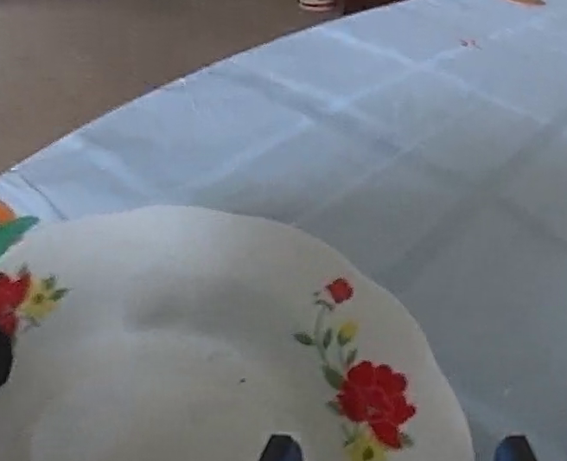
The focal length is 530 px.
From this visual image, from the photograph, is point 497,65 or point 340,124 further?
point 497,65

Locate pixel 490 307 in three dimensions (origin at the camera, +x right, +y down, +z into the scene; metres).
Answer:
(0.077, 0.028, 0.187)

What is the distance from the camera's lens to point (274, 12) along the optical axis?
9.119 feet

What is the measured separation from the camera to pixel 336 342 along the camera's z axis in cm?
15.3

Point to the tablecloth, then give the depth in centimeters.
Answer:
[500, 141], 27.8 centimeters

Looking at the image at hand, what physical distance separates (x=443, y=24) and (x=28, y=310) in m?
0.396

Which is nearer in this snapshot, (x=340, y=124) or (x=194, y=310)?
(x=194, y=310)

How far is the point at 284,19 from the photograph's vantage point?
8.848 feet

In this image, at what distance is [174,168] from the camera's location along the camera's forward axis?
254mm

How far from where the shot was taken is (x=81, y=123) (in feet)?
6.378

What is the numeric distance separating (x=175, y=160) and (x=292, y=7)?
2.863 m

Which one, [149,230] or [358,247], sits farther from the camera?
[358,247]

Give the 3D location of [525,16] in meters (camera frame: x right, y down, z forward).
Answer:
(0.234, -0.233, 0.478)

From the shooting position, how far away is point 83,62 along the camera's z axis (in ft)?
7.810

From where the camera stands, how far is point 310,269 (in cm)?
16.6

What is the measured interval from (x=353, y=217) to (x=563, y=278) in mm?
93

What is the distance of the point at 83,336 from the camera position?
167 mm

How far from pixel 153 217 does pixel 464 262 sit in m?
0.122
